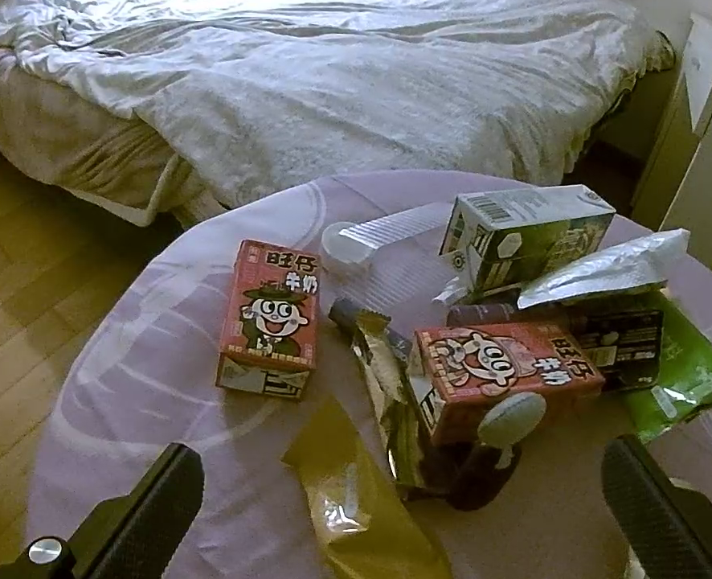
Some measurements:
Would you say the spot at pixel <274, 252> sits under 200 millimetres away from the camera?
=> No.
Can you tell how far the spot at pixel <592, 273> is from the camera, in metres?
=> 0.239 metres.
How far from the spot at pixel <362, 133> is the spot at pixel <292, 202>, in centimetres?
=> 26.4 centimetres.
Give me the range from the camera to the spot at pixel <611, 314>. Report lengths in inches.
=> 10.1 inches.
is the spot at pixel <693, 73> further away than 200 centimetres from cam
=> No.
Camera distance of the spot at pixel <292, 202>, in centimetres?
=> 36.3 centimetres.
